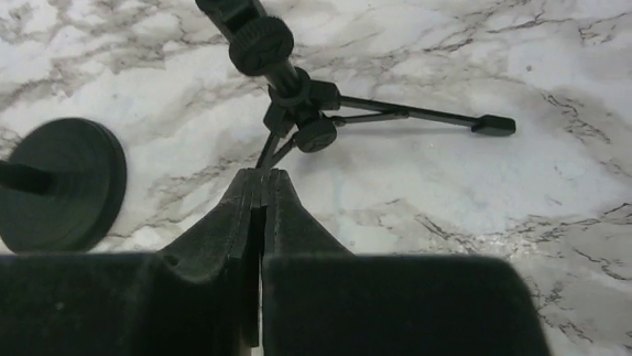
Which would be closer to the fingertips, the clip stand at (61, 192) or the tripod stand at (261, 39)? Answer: The tripod stand.
